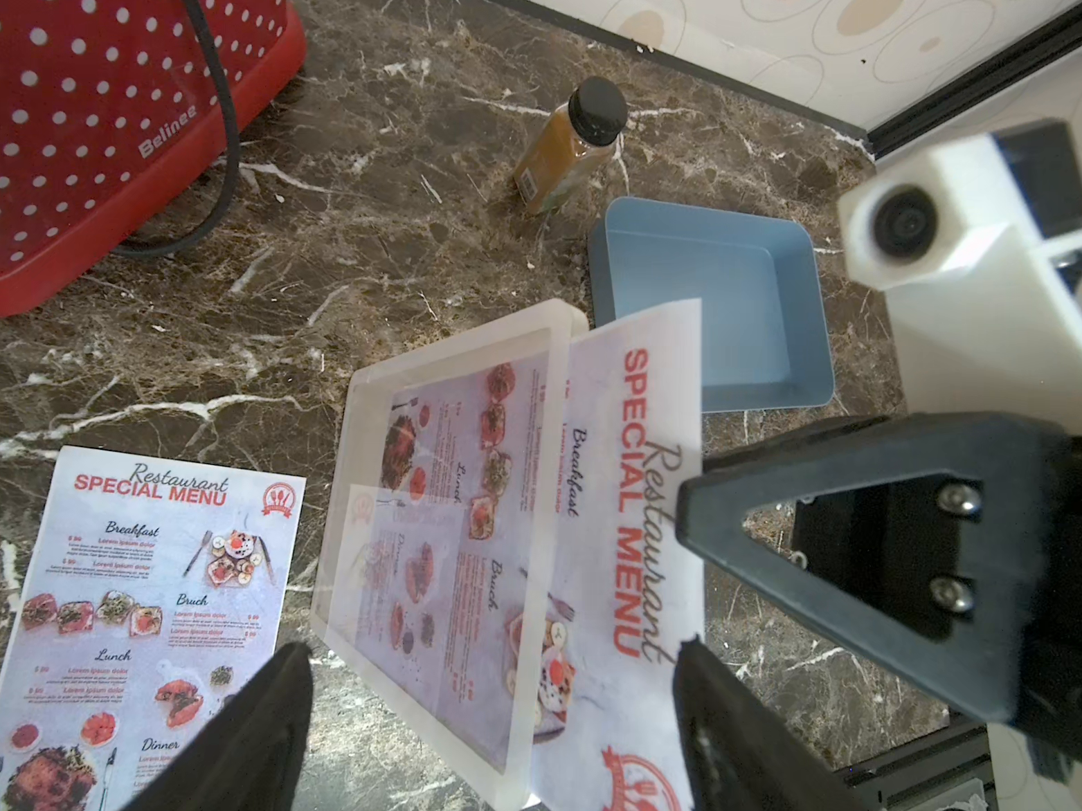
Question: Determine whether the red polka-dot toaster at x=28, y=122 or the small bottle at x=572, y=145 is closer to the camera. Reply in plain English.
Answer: Checking the red polka-dot toaster at x=28, y=122 against the small bottle at x=572, y=145, the one with less depth is the red polka-dot toaster.

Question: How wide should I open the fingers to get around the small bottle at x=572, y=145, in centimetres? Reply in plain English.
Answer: The real width of the small bottle at x=572, y=145 is roughly 4.9cm.

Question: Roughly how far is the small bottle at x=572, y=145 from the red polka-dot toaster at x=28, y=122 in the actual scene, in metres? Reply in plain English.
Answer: Measured in 3D, the distance from the small bottle at x=572, y=145 to the red polka-dot toaster at x=28, y=122 is 0.306m.

